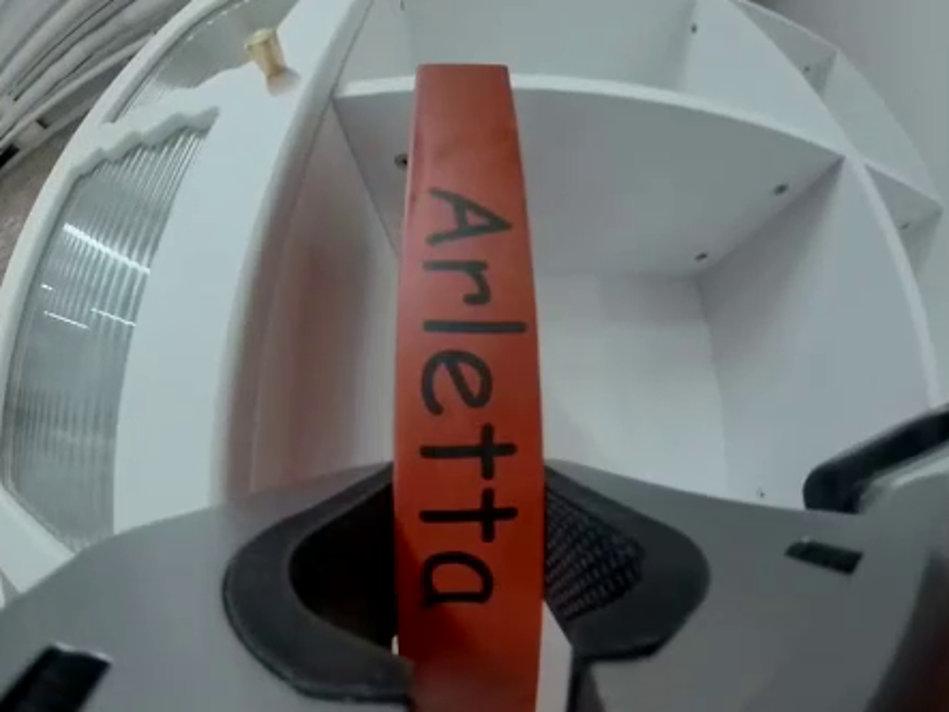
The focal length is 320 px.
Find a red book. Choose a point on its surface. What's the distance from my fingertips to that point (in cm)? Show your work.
Where the fingertips would meet: pixel (488, 462), depth: about 11.0 cm
Red book: pixel (463, 309), depth: about 10.1 cm
Ahead = object depth - fingertip depth = 10.1 - 11.0 = -0.9 cm
Right of the fingertips: about -0.9 cm
Down from the fingertips: about -5.5 cm
Distance = sqrt(ahead^2 + right^2 + down^2) = sqrt((-0.9)^2 + (-0.9)^2 + (-5.5)^2) = 5.6 cm
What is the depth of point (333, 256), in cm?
18.4
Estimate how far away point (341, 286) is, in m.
0.197
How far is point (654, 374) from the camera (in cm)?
34.3
